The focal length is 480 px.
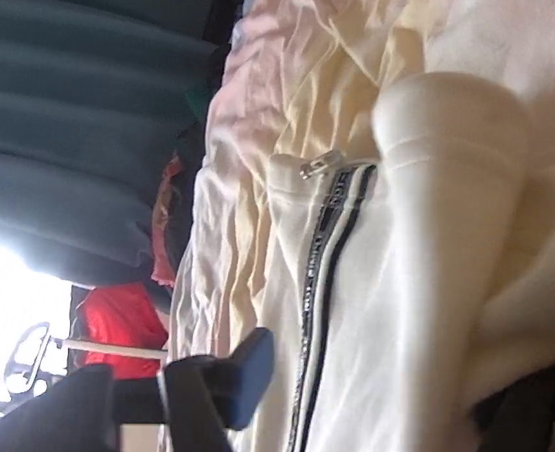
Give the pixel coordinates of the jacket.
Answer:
(381, 275)

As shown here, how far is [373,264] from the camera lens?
8.68 inches

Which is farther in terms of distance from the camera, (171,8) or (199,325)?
(171,8)

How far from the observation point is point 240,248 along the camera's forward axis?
48.8cm

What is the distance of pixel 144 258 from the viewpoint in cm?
170.2

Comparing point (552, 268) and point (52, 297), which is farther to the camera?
point (52, 297)

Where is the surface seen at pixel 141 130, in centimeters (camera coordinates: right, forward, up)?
(-48.9, 164.7, 33.4)

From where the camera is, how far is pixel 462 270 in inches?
3.63

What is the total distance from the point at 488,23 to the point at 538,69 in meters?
0.04

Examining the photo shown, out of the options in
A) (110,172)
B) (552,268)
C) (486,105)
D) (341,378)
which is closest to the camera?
(552,268)

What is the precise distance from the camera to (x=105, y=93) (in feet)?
5.22

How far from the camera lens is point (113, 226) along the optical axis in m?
1.67

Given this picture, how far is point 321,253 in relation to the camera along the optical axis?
272 millimetres

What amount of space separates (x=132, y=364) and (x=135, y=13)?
117.3cm

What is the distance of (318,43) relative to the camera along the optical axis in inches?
15.05

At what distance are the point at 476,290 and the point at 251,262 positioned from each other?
370mm

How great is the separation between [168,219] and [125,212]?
538 millimetres

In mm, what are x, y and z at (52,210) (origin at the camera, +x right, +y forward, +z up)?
(-825, 1624, 55)
